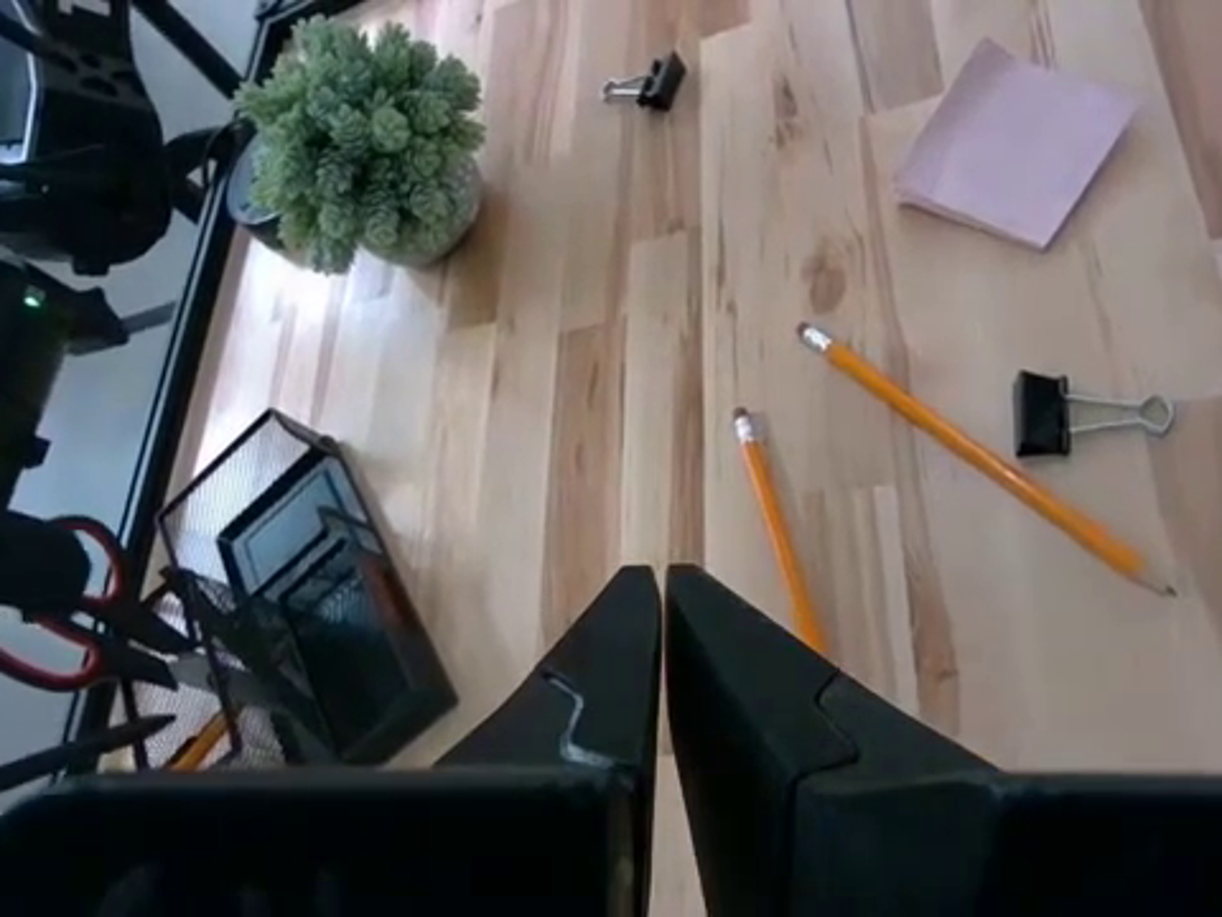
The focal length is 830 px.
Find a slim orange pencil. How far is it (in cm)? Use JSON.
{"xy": [1065, 518], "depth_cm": 31.8}
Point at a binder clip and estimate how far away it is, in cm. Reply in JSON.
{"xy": [1042, 429], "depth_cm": 33.1}
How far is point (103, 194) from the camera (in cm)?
29.5
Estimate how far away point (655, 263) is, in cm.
46.3
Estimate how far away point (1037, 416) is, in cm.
33.3
